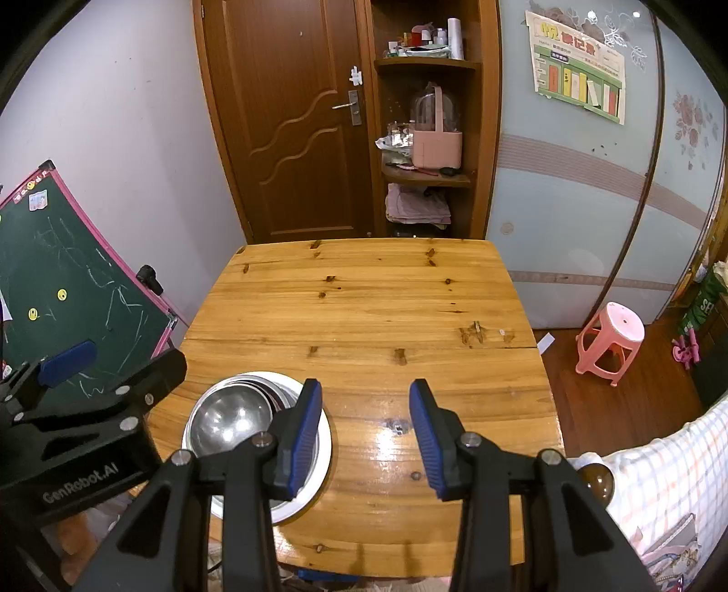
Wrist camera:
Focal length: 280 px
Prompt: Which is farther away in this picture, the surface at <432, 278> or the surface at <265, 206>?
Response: the surface at <265, 206>

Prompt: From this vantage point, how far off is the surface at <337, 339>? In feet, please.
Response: 1.5 feet

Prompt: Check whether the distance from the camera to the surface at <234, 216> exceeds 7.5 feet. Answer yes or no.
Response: no

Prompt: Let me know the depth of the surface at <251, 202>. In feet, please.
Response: 5.0 feet

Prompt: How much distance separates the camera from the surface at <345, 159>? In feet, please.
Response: 4.3 feet

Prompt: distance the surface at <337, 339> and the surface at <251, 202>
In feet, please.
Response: 4.7 feet

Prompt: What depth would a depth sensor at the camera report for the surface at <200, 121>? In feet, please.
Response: 3.3 feet

